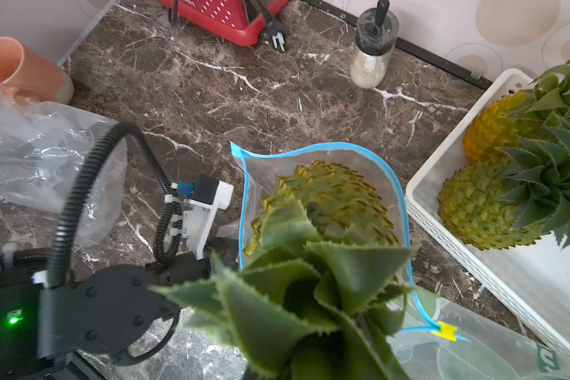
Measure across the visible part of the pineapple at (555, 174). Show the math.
True size ≈ 12.5 cm
Edge pixels: (550, 115), (561, 243)
Size in pixels = √((561 - 550)² + (243 - 115)²) = 128 px
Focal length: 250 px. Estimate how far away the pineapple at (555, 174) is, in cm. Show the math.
Depth = focal length × true size / size in pixels = 250 × 12.5 / 128 = 24.4 cm
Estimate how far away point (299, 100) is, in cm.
47.2
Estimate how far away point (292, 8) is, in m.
0.519
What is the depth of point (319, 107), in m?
0.467
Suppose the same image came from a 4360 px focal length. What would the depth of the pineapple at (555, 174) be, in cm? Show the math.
Depth = focal length × true size / size in pixels = 4360 × 12.5 / 128 = 425.8 cm
